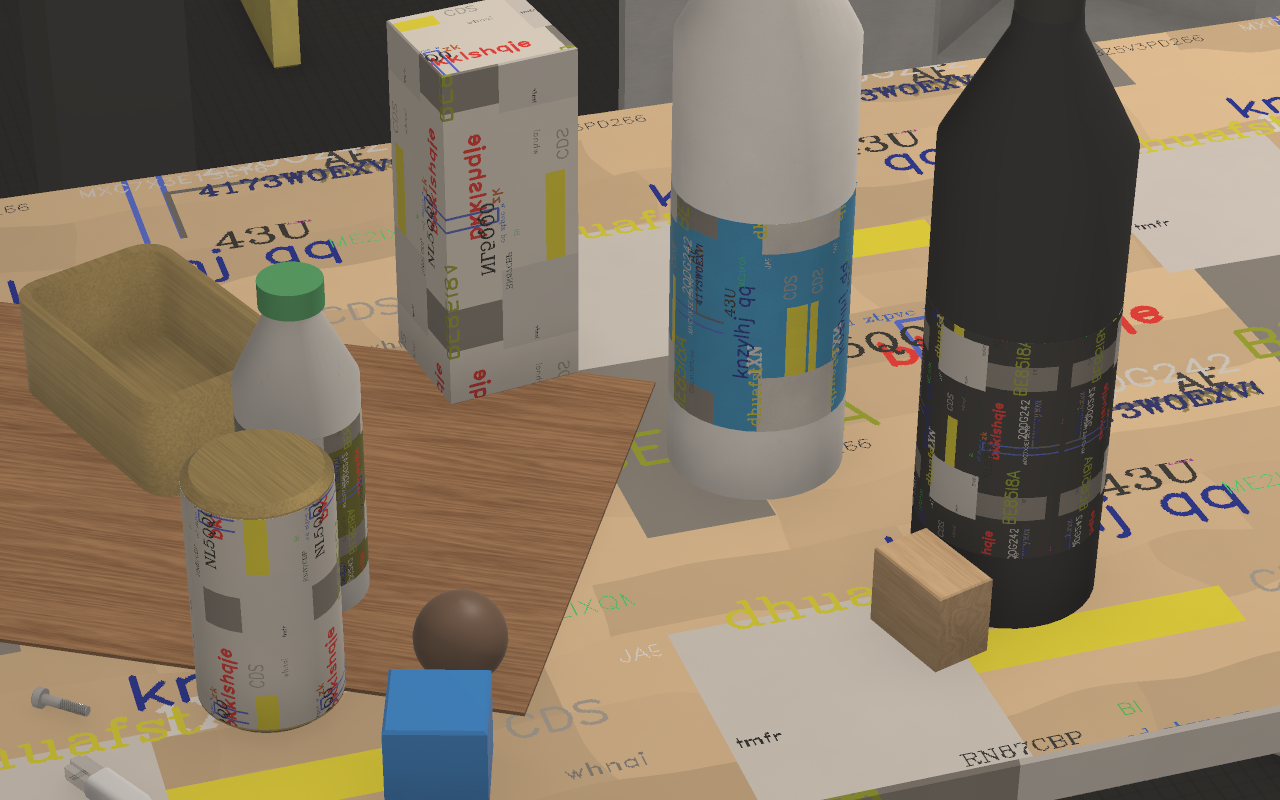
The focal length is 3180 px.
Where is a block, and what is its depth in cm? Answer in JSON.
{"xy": [931, 599], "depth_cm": 142.8}
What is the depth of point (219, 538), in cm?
134.3
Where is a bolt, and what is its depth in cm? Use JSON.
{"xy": [47, 699], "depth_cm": 141.3}
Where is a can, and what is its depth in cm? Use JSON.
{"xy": [263, 579], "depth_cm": 135.1}
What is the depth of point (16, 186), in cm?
372.1
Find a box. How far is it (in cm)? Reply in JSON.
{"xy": [485, 195], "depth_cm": 157.0}
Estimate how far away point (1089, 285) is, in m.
1.38
